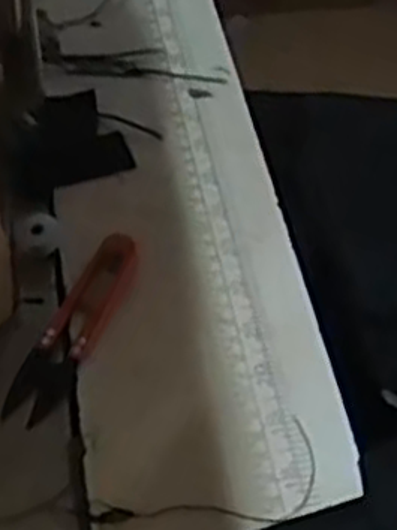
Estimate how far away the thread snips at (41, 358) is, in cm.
44.2
